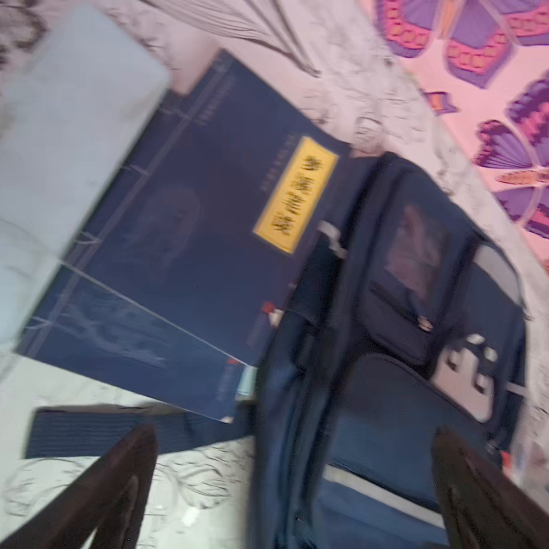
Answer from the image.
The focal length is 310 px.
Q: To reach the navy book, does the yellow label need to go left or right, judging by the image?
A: left
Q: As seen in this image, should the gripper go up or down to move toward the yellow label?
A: up
